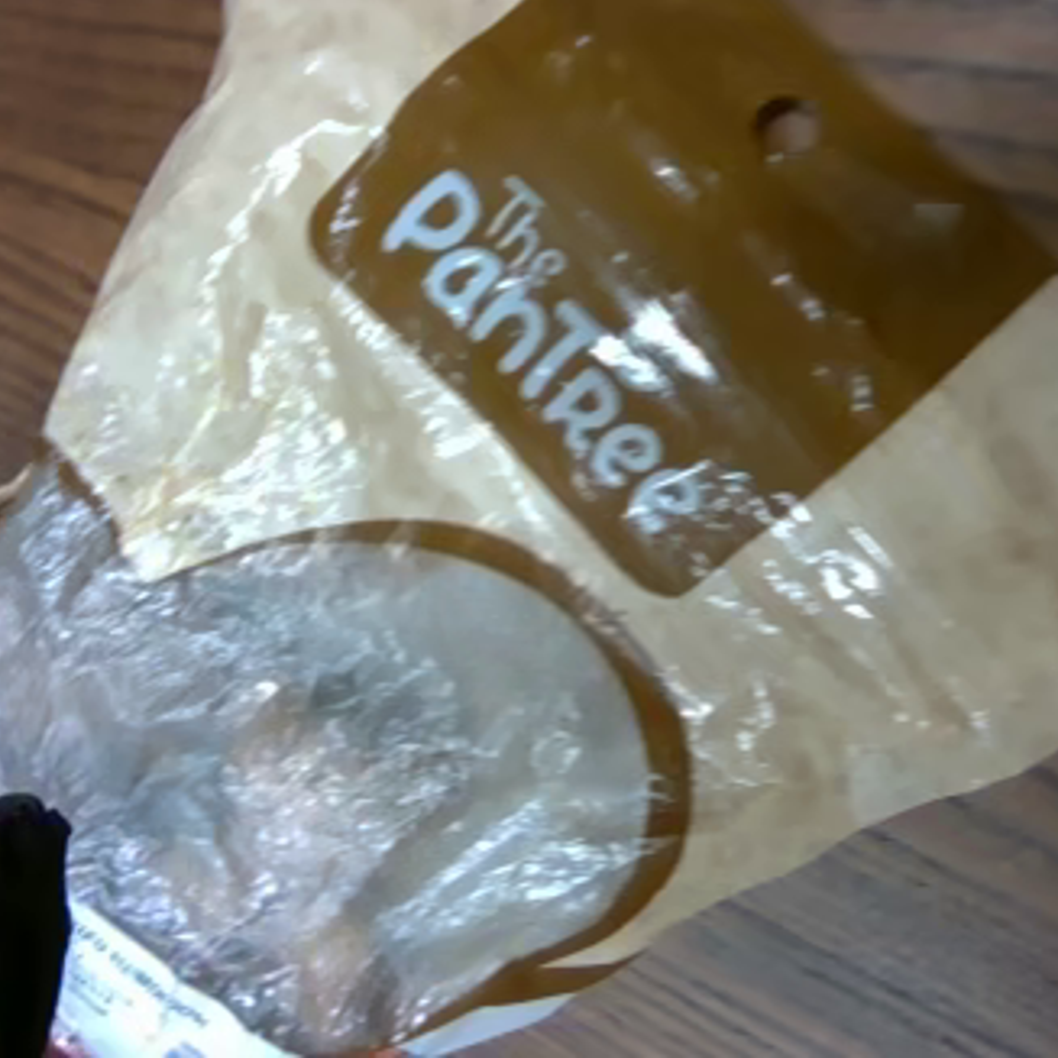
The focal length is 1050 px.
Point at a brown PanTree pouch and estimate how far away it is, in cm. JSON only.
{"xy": [622, 509], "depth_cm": 13.6}
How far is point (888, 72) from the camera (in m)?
0.132
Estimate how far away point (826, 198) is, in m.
0.126
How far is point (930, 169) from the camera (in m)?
0.128
